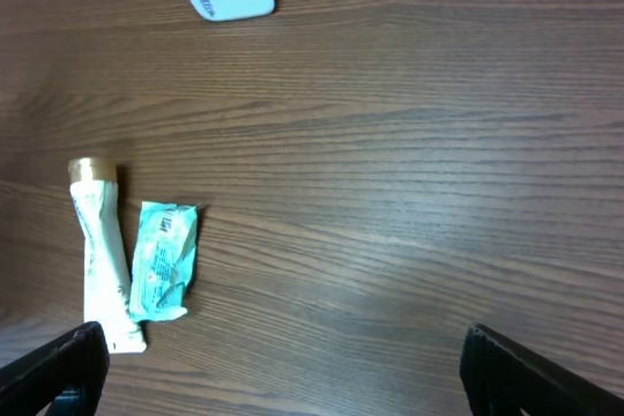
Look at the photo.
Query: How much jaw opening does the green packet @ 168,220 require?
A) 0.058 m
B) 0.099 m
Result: A)
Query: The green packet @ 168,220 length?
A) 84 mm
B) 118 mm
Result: B)
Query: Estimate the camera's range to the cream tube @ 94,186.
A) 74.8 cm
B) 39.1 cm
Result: B)
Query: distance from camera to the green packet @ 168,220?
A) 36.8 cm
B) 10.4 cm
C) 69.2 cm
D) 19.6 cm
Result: A)
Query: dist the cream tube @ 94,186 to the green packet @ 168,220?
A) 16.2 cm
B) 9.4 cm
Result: B)
